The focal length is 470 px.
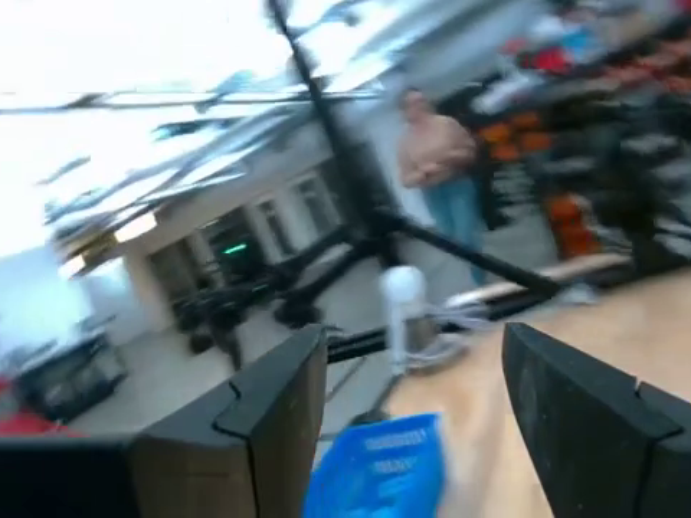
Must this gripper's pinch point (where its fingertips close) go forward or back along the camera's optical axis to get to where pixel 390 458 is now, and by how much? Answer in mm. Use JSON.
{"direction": "forward", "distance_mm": 361}

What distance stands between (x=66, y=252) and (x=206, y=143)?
161.4 centimetres

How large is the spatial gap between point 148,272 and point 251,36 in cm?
244.1

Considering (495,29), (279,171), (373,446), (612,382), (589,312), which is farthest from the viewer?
(279,171)

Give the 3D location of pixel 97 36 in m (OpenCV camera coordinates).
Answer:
(-1.845, -1.656, 3.539)

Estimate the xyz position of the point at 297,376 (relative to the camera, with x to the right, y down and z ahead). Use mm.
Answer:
(-8, 20, 78)

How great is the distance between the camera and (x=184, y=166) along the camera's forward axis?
4.563 m

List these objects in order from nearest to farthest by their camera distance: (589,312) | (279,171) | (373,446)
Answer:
1. (373,446)
2. (589,312)
3. (279,171)

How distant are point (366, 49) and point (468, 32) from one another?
0.835 metres

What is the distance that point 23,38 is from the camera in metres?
3.373

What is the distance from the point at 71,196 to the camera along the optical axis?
4387 millimetres

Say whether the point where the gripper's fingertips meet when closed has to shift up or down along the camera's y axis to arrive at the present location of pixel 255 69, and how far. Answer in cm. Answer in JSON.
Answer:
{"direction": "up", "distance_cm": 169.2}

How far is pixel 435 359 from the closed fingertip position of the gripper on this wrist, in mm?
604

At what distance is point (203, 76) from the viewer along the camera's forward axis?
405.4cm

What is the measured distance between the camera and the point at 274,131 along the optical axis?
4514 millimetres

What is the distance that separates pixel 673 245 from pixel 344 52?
3668mm

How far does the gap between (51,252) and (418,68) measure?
3610 mm

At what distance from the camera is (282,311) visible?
3.004 feet

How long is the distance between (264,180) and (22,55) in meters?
2.027

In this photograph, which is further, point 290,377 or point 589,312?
point 589,312

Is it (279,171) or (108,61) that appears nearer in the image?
(108,61)

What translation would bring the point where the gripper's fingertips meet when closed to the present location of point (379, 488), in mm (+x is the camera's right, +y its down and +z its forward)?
(19, 218, 368)

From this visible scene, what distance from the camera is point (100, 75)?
3758 millimetres

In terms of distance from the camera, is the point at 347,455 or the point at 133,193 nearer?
the point at 347,455

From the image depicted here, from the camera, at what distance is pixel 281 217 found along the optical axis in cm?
458.0

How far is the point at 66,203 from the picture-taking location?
172.49 inches

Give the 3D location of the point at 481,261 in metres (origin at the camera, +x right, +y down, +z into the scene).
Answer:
(0.227, 0.004, 0.763)
